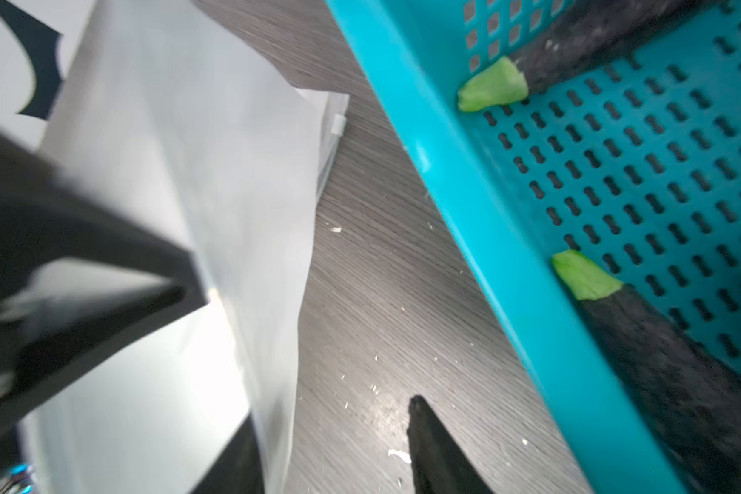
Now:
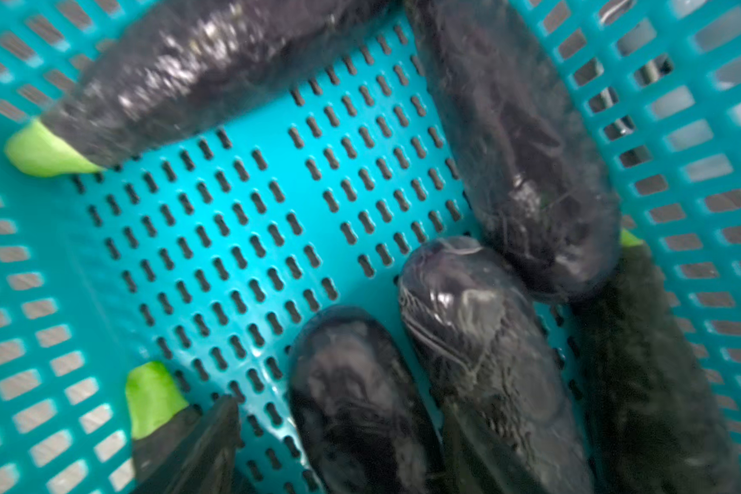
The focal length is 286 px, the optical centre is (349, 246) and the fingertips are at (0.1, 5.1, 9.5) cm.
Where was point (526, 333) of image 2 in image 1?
out of view
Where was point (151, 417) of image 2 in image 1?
[598, 285]
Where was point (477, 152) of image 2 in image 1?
out of view
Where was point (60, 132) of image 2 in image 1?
[525, 67]
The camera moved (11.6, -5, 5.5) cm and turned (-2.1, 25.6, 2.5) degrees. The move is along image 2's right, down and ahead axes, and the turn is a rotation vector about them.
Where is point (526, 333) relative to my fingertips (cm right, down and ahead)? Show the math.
Match in image 1: out of view, so can't triangulate
Depth ~ 8.6 cm
Right of the camera = (x - centre x) * depth / focal length = (526 - 349) * 8.6 / 286 = 5.3 cm
Down from the camera = (y - centre y) * depth / focal length = (333 - 246) * 8.6 / 286 = 2.6 cm
Offset = (right, down, depth) - fingertips = (5.3, 2.6, 8.6) - (0.1, 5.1, 9.5) = (5.2, -2.5, -0.9) cm
Would the fingertips close on that exact spot? no
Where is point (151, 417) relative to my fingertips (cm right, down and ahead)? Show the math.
Match in image 1: (598, 285)
Lens distortion: small
Without the rotation = (598, 285) rotated by (2.1, -25.6, -2.5) degrees = (428, 261)
Shift in x = 428 - 151 = 277 px
Pixels from centre = 428 - 349 = 79 px
Depth = (focal length * move right - pixels from centre * move ahead) / shift = (286 * 11.6 - 79 * 5.5) / 277 = (3317.6 - 434.5) / 277 = 2883.1 / 277 = 10.4 cm
Right of the camera ~ -7.2 cm
Down from the camera ~ 5.8 cm
Offset = (right, down, depth) - fingertips = (-7.2, 5.8, 10.4) - (0.1, 5.1, 9.5) = (-7.3, 0.7, 0.9) cm
Would the fingertips close on that exact spot? no
